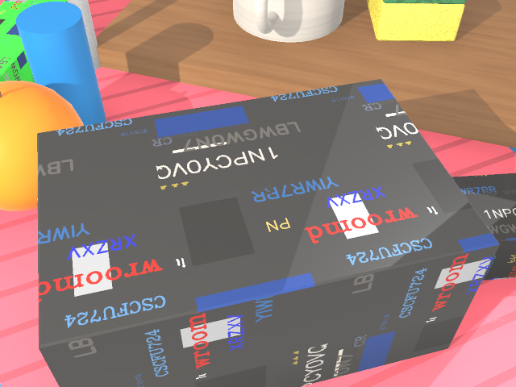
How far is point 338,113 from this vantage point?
0.282 meters

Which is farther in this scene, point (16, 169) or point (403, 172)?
point (16, 169)

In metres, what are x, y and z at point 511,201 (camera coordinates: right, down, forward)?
(0.137, 0.005, 0.309)

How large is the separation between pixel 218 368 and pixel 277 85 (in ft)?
0.775

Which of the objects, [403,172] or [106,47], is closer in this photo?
[403,172]

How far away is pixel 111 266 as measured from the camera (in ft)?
0.712

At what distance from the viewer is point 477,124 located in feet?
1.276

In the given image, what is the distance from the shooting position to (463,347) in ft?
0.945

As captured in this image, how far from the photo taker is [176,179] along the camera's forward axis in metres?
0.250

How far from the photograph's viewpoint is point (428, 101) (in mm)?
400

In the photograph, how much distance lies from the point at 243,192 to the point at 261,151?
27 millimetres

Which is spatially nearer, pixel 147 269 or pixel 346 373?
pixel 147 269

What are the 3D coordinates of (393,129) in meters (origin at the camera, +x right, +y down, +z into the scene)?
(0.065, -0.031, 0.274)

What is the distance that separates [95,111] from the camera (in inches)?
15.25

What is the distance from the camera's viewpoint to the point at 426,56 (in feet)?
1.441

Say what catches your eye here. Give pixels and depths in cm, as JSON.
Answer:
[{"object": "box", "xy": [251, 243], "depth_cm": 22.5}]

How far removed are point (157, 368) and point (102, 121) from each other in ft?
0.730

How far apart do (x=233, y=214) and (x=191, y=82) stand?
22.8cm
